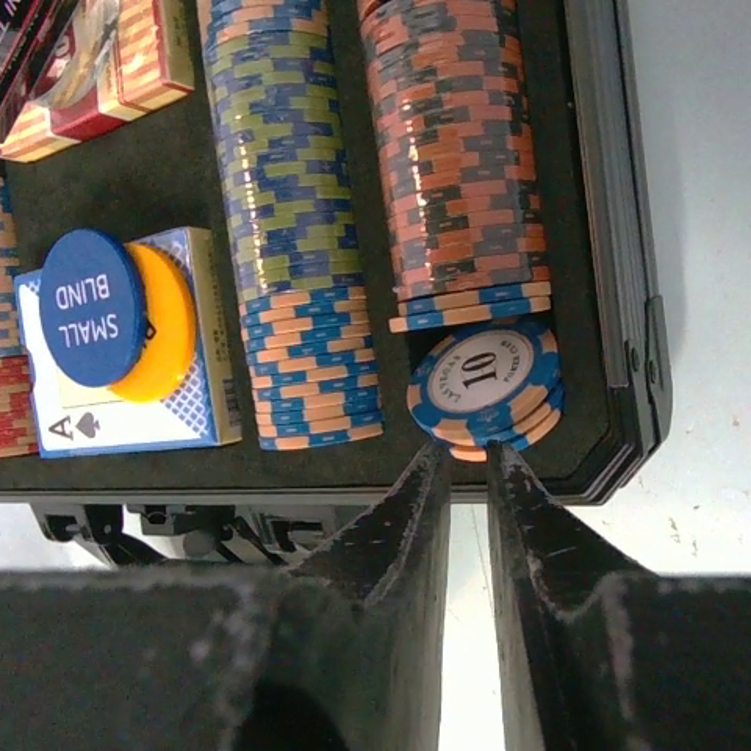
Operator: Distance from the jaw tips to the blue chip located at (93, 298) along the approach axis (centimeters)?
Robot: 6.7 cm forward.
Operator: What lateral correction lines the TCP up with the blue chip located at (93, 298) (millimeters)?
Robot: Close to 115 mm left.
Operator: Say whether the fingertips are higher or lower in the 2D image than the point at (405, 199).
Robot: In the 2D image, the fingertips appear lower than the point at (405, 199).
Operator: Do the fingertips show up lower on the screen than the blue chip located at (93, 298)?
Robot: Yes.
